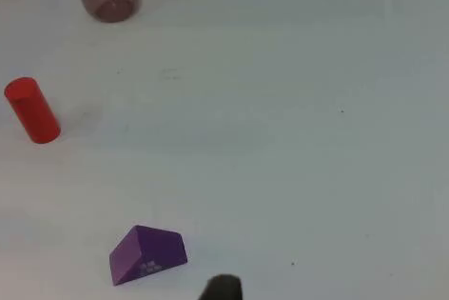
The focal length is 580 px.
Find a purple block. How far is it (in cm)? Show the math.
Location: (148, 251)
Opposite edges: (109, 260), (181, 238)
Size in pixels = sqrt((181 - 109)^2 + (260 - 238)^2) = 75 px
True size: about 5.8 cm
Depth = focal length * true size / size in pixels = 580 * 5.8 / 75 = 44.9 cm
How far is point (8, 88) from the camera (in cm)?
51.8
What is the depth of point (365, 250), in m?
0.45
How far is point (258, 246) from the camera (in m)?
0.46
